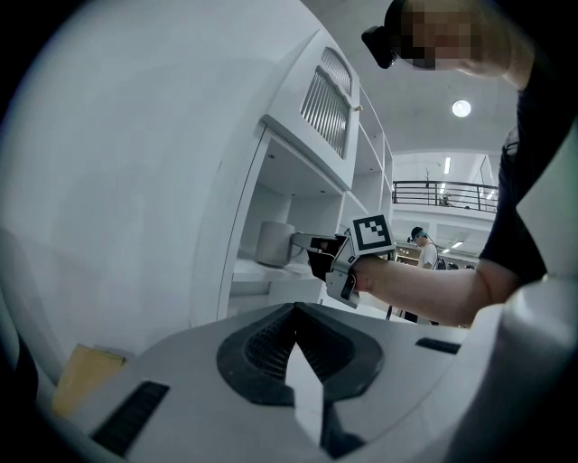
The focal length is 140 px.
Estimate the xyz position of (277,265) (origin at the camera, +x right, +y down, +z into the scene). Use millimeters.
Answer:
(-29, 72, 297)

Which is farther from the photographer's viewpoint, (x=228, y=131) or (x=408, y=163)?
(x=408, y=163)

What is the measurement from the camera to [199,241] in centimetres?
16.1

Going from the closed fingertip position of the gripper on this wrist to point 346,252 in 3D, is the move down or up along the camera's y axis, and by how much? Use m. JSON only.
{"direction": "up", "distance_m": 0.023}

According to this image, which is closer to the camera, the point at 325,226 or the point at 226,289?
the point at 226,289

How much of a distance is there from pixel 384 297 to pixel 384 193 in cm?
96.9

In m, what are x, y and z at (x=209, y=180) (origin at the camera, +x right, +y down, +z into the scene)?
(-0.108, -0.071, 0.160)

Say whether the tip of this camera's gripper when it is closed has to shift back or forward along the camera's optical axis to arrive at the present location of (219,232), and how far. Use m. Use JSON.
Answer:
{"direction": "forward", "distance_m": 0.066}

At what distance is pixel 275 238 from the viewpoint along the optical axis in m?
0.292

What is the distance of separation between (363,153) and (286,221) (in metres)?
0.518

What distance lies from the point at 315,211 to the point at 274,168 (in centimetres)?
19.2

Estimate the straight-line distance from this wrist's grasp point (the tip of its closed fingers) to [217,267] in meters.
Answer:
0.132

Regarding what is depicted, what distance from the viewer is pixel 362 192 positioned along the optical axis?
0.727 meters

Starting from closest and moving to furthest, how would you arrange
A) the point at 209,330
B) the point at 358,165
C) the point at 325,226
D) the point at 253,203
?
the point at 209,330, the point at 325,226, the point at 253,203, the point at 358,165

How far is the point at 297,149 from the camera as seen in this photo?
244 millimetres

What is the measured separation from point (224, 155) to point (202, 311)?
0.232 meters

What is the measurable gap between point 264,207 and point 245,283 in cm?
28.3

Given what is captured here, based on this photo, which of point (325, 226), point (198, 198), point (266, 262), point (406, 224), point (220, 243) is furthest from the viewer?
point (406, 224)

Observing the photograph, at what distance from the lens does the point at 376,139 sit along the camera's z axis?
27.61 inches

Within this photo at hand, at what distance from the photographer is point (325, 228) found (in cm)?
39.7

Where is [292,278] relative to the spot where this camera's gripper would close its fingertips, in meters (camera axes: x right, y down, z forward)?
(-0.005, 0.045, 0.178)

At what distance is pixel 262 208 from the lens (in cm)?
46.7

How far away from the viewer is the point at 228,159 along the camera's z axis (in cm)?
16.9

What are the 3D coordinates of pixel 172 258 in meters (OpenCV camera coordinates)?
(-0.153, 0.032, 0.143)

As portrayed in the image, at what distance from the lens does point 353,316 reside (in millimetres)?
80

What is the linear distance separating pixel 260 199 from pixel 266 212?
0.167 feet

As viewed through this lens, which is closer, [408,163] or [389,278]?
[389,278]
